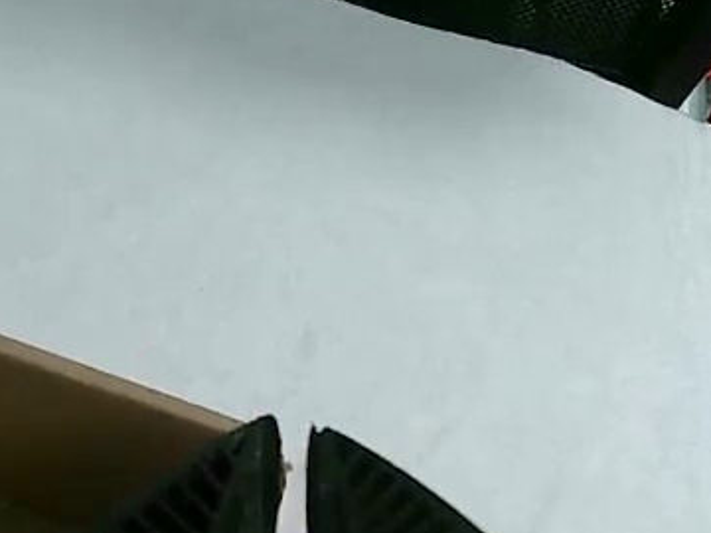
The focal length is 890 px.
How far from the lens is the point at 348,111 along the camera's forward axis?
32.8 centimetres

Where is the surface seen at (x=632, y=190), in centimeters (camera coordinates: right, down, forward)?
(10.4, -2.8, 34.0)

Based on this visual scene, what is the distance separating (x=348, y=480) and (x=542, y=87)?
282 millimetres

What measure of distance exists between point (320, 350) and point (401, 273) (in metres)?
0.044

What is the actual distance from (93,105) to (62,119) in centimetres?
1.3

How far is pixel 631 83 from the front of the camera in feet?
1.518

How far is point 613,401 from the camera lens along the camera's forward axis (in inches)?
10.36

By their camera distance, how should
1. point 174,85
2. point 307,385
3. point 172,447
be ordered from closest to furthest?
1. point 172,447
2. point 307,385
3. point 174,85

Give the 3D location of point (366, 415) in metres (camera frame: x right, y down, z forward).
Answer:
(0.003, 0.040, 0.235)

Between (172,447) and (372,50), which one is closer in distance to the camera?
(172,447)

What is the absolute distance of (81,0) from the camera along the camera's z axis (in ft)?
1.081

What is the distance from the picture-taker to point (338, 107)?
0.327m

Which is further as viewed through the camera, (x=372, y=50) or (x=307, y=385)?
(x=372, y=50)

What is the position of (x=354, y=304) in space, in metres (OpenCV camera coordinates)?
(0.000, 0.011, 0.262)

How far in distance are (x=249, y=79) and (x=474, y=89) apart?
3.62 inches

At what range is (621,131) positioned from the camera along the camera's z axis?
0.367m

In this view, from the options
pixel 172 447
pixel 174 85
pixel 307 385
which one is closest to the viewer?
pixel 172 447

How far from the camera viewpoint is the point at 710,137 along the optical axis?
1.251 feet

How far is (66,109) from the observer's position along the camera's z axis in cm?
28.8

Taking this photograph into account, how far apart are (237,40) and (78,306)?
0.472ft

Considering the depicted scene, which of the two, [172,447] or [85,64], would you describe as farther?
[85,64]

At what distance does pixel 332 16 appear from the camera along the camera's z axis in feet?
1.207

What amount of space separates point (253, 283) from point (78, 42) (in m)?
0.119
